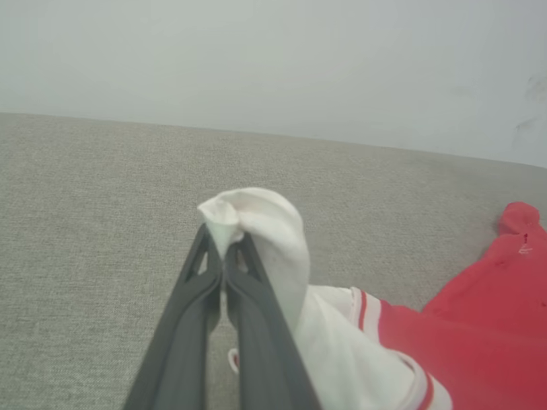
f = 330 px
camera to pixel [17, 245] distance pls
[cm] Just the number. 20.4
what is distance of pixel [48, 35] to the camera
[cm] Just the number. 49.2
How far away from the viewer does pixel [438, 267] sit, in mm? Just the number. 279
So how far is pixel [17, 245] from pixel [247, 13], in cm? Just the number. 49.6
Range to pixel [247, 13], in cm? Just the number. 53.8
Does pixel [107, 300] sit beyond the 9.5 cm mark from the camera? Yes.
